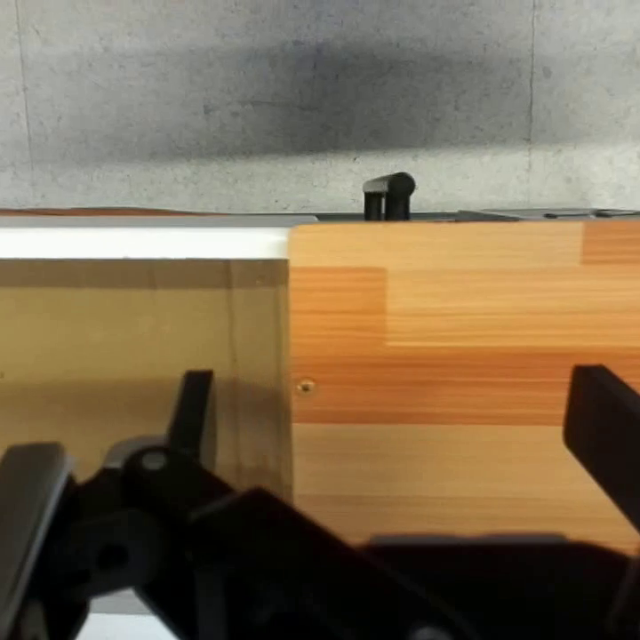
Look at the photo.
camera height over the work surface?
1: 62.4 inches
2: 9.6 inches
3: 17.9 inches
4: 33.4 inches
2
